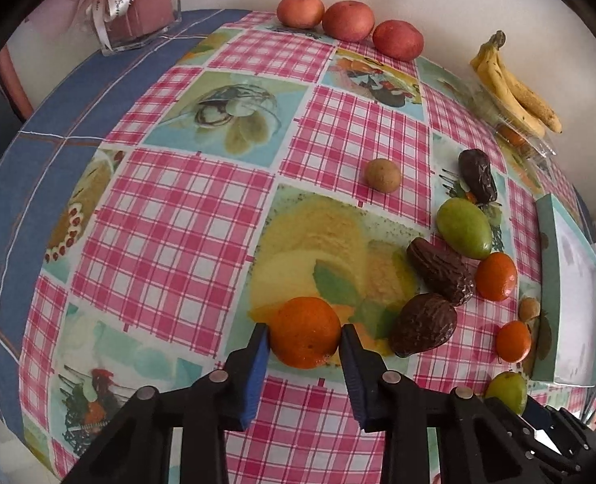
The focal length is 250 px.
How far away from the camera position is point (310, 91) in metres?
0.204

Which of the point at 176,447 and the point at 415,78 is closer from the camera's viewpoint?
the point at 176,447

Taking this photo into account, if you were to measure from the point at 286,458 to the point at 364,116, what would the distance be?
26.9 cm

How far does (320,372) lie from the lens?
125 millimetres

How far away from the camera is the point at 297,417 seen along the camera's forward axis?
113mm

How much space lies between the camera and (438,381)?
0.426 feet

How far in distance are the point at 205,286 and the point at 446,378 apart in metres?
0.173

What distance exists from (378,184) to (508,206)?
7.31 inches

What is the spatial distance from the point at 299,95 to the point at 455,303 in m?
0.211

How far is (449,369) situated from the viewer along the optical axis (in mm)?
134

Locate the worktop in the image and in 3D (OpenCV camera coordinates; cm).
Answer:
(185, 207), at (-7.3, -2.4, 14.8)

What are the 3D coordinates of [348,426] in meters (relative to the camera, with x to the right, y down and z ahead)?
(0.030, 0.107, 0.113)

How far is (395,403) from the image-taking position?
0.189 feet

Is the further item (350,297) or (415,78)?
(415,78)

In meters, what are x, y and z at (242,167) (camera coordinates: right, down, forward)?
(-0.039, -0.052, 0.163)

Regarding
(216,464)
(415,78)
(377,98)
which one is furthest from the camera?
(415,78)

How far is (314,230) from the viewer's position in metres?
0.155

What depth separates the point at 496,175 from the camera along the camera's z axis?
21.1 cm
